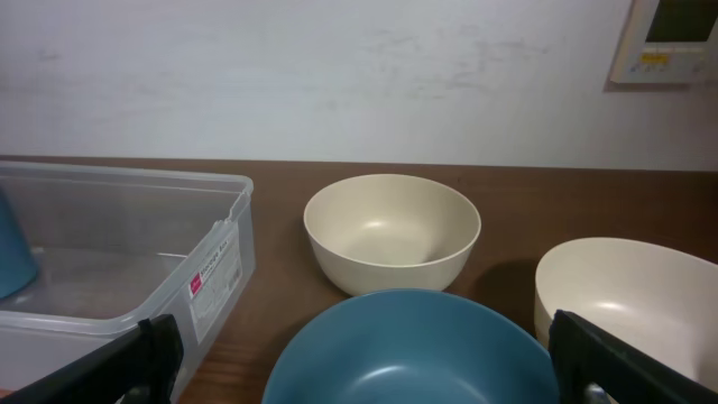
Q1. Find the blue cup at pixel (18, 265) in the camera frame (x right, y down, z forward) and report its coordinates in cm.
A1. (-33.5, 6.4, 35.9)

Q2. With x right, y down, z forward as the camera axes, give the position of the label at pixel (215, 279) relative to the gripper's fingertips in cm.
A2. (-10.9, 2.7, 18.9)

